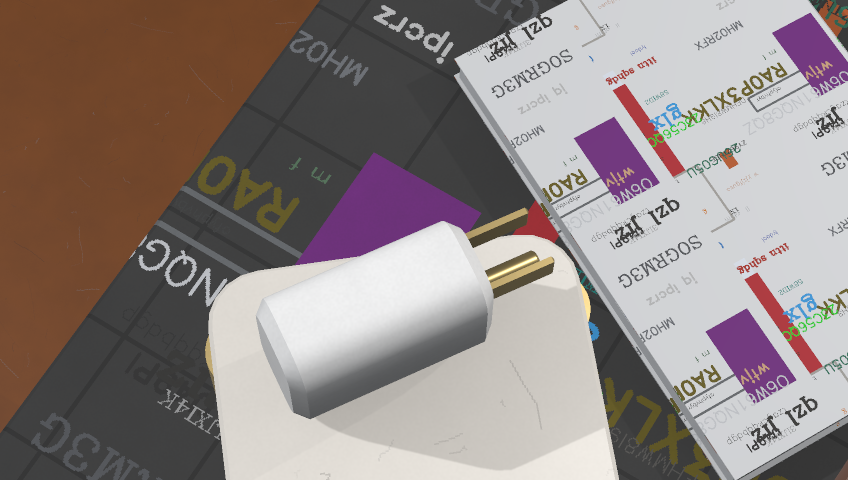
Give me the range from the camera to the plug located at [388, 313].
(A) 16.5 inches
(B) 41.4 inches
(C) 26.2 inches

A

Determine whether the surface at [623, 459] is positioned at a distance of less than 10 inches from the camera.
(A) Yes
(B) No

B

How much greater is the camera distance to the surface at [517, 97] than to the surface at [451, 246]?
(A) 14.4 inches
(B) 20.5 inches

A

